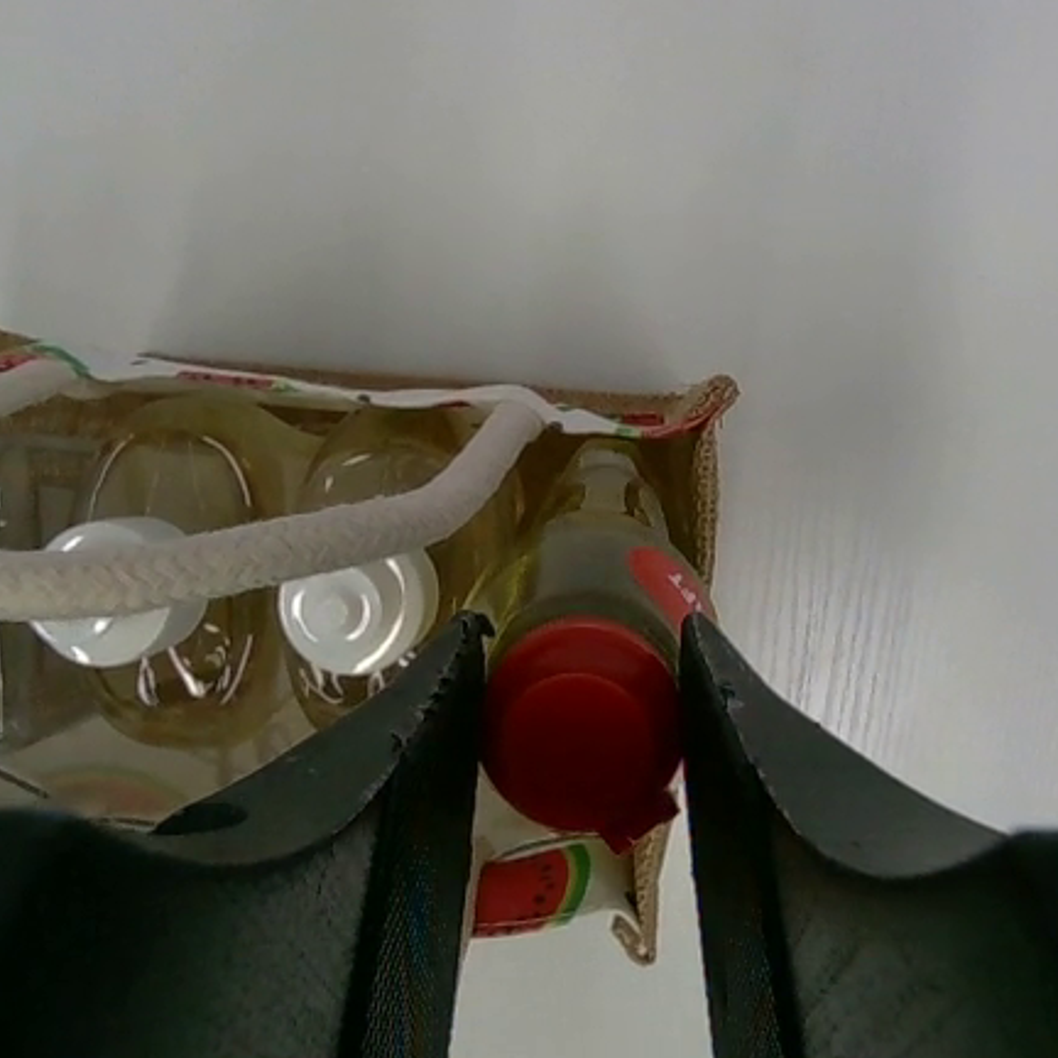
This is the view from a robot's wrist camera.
[request] Exceeds 40 mm in width: the red cap? True or false?
[reply] False
[request] Order the red cap and the yellow bottle @ (356, 623) by distance to the camera: which is closest? Tell me briefly.
[reply] Closer: the red cap
